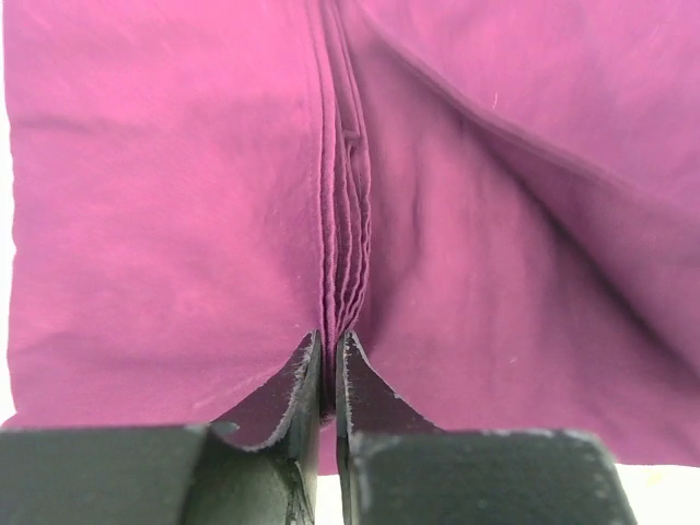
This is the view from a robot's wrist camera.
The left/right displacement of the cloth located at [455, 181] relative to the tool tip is 0.06 m to the right.
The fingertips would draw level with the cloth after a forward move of 0.09 m.
